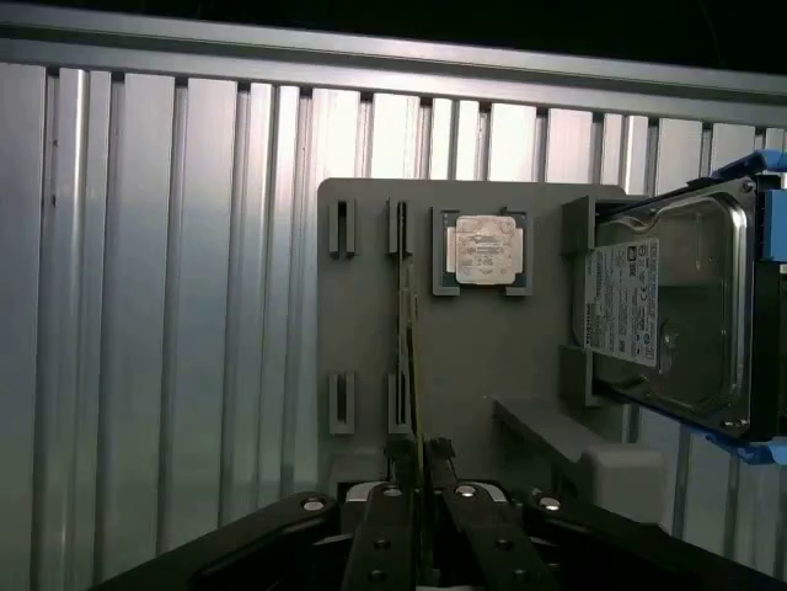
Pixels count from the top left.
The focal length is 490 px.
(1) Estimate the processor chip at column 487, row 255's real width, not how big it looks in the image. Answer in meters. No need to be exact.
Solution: Probably around 0.04 m.
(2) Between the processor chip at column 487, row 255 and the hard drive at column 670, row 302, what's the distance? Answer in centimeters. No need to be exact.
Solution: Roughly 11 cm in a straight line.
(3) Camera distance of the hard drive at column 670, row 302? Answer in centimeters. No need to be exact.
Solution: About 22 cm.
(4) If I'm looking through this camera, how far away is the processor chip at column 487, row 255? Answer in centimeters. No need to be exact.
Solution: It's roughly 31 cm from the lens.
